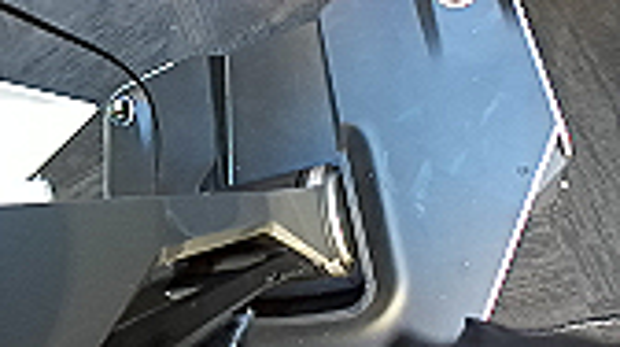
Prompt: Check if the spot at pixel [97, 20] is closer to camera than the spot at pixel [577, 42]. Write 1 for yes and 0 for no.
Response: 0

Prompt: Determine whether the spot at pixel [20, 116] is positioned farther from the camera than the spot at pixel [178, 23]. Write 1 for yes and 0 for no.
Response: 0

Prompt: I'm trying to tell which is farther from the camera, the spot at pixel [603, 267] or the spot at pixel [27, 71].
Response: the spot at pixel [27, 71]

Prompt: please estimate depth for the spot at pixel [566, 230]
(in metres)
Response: 0.545 m

